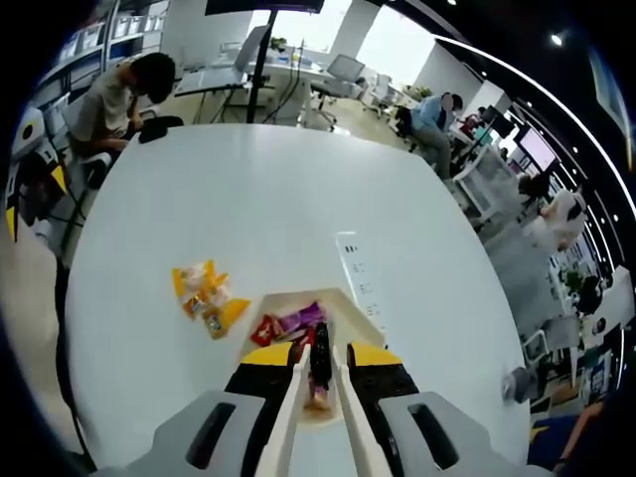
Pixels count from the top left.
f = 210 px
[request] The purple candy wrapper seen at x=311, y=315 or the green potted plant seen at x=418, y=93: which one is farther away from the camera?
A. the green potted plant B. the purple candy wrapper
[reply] A. the green potted plant
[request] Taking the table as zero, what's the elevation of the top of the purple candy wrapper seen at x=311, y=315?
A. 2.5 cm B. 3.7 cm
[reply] A. 2.5 cm
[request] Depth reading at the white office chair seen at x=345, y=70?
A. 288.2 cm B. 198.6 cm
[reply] B. 198.6 cm
